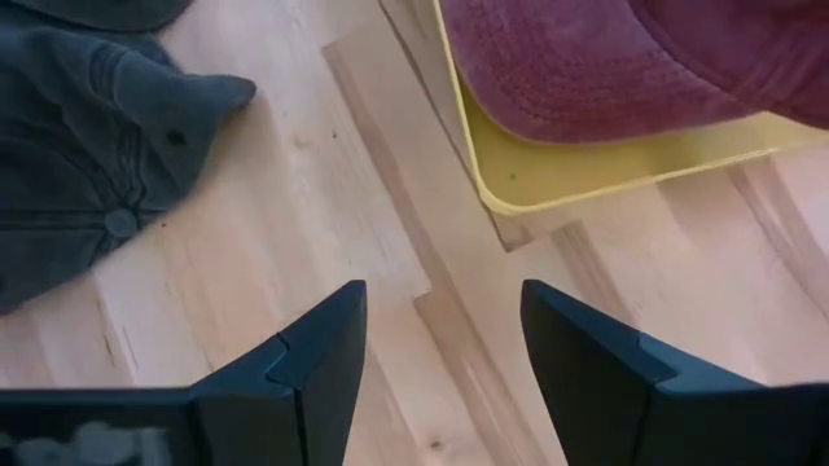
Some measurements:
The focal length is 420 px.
In the wrist camera view, aligning the jaws with the yellow bin at (x=584, y=168) takes a move of 8.3 cm right and 0.9 cm up.
Along the tool axis, the yellow bin at (x=584, y=168) sits beyond the tool tip by 13.0 cm.
